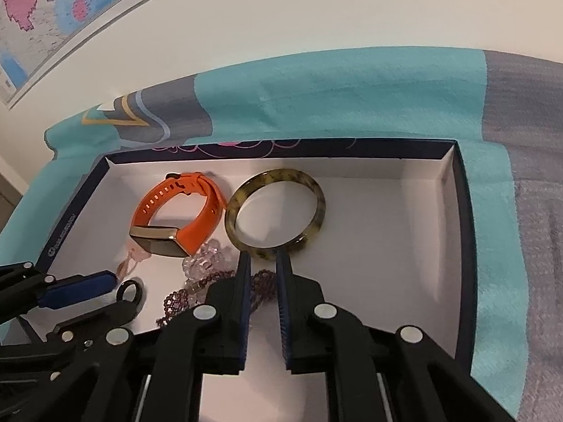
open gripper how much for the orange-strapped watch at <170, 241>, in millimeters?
Around 65 millimeters across.

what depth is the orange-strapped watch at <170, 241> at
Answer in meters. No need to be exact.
Close to 0.16 meters.

